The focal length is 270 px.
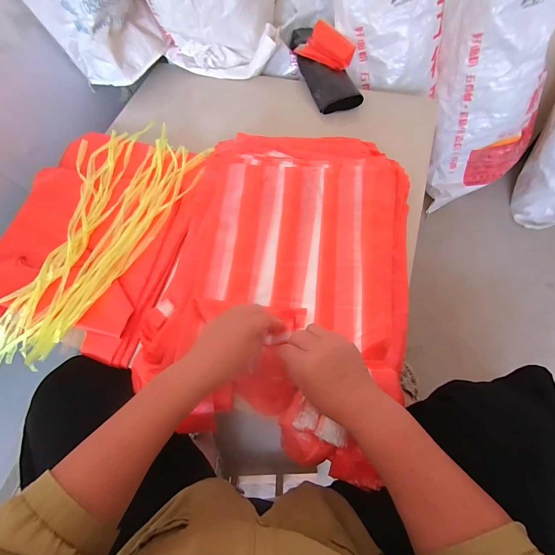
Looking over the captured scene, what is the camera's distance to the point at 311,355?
0.326 meters

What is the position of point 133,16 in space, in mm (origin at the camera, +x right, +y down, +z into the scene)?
(-371, -670, 706)

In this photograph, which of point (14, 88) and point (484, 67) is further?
point (484, 67)

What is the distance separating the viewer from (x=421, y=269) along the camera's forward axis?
94.6 centimetres

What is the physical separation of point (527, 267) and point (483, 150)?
0.439 metres

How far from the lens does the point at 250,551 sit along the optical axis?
10.51 inches

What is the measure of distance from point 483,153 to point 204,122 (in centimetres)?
88.8

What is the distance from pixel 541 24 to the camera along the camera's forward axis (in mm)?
629

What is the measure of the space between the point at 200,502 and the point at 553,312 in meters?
1.069

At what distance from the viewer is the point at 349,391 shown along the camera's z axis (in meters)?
0.301

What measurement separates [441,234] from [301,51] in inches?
29.46

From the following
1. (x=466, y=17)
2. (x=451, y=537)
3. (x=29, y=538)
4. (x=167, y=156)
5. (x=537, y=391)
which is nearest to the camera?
(x=29, y=538)

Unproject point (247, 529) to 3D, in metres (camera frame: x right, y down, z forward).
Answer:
(-0.033, 0.272, 0.297)

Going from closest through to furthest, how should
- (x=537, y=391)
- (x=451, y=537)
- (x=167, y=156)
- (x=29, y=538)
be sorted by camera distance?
(x=29, y=538) < (x=451, y=537) < (x=537, y=391) < (x=167, y=156)

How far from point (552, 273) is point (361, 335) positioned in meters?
0.975

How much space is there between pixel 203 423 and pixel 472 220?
3.659 ft

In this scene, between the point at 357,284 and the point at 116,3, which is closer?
the point at 357,284

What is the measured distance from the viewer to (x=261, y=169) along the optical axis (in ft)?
1.696

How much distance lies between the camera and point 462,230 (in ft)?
3.308

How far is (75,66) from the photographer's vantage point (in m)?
0.706

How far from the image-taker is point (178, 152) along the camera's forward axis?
61.4 centimetres

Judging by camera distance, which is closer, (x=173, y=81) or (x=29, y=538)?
(x=29, y=538)

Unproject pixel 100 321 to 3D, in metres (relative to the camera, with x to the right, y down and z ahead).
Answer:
(-0.313, 0.077, 0.485)
